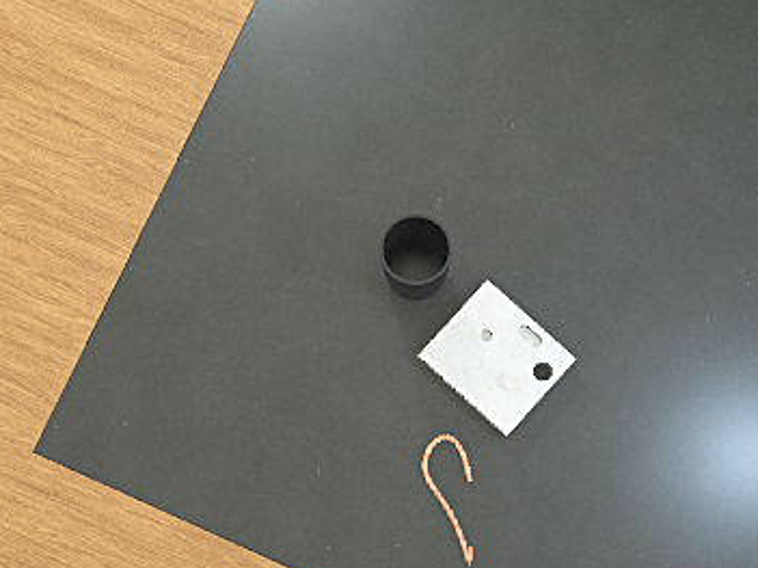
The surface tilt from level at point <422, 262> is 1°.
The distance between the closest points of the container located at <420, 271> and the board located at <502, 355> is 27mm.
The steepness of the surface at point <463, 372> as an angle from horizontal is 1°.
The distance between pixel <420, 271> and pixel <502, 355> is 113mm.
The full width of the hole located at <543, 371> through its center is 19mm.
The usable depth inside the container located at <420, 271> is 90mm.
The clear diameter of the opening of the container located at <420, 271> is 57mm.
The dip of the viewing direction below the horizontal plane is 78°.
